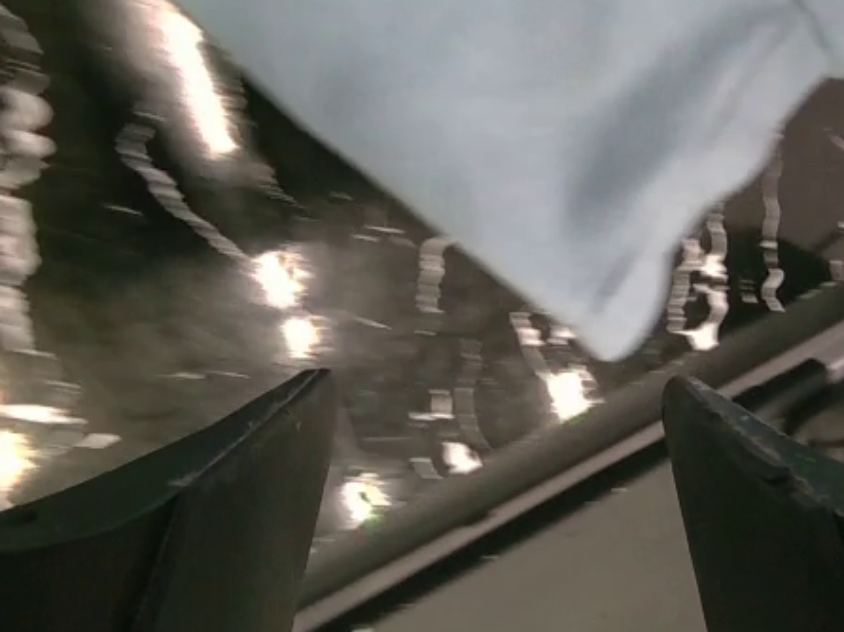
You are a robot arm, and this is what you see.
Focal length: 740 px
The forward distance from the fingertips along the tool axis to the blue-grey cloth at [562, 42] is 11.0 cm.
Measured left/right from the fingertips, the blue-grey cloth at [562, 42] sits 1.7 cm right.
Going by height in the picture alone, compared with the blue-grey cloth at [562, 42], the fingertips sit lower.
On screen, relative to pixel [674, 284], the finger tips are lower.
